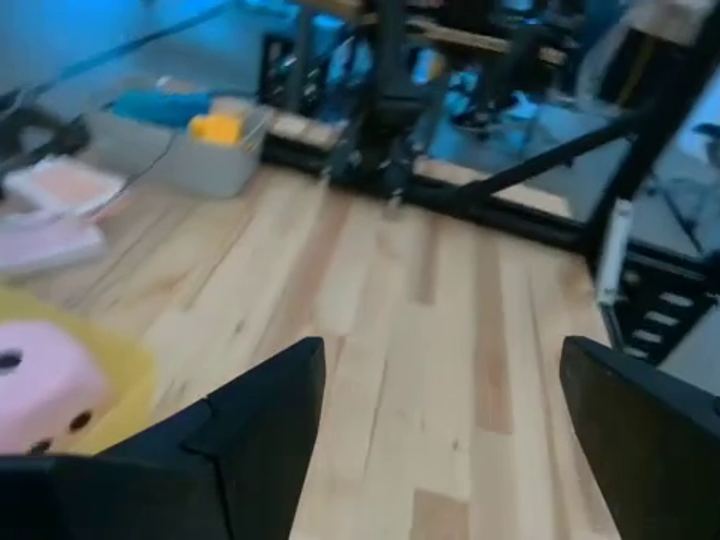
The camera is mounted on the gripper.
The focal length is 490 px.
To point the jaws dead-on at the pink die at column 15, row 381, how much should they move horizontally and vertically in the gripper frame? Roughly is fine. The gripper should go 25 centimeters left and 11 centimeters down.
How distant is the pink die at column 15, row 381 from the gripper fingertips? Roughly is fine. That's about 31 centimeters.
